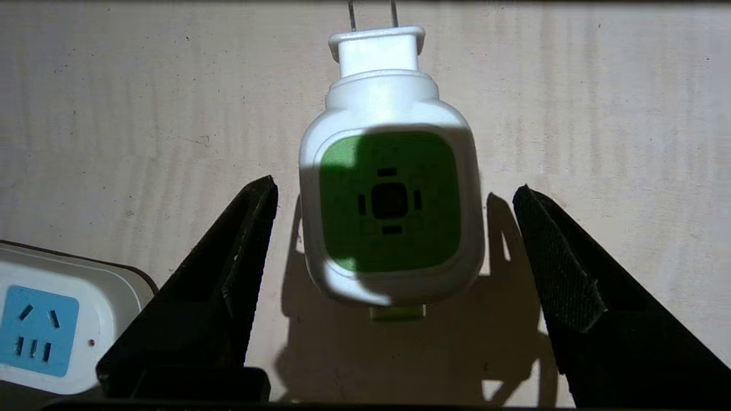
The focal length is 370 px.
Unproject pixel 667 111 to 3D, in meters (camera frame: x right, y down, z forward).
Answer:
(0.140, -0.045, 0.167)

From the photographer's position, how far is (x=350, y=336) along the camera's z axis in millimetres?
181

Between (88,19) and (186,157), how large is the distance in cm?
8.7

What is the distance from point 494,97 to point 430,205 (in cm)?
10.3

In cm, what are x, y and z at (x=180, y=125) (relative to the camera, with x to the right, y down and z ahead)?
(-9.2, -4.2, 18.5)

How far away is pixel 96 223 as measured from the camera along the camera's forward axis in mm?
194

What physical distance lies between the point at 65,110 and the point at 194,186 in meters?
0.080

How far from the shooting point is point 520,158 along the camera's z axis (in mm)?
173

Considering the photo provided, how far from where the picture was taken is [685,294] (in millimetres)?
165

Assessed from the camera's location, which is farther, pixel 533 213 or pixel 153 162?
pixel 153 162

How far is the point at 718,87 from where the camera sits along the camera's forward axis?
0.165 m

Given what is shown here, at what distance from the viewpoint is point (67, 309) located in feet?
0.527

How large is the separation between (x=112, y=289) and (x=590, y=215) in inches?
8.72

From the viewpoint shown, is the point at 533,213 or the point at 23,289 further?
the point at 23,289

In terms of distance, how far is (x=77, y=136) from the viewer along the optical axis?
0.628 ft

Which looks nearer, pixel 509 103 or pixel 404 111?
pixel 404 111

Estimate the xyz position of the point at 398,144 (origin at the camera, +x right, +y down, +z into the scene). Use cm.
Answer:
(0.9, -1.7, 9.8)

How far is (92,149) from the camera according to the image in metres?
0.191

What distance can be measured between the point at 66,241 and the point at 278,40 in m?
0.154

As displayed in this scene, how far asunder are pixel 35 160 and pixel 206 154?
0.096m

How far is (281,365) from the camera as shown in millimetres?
184
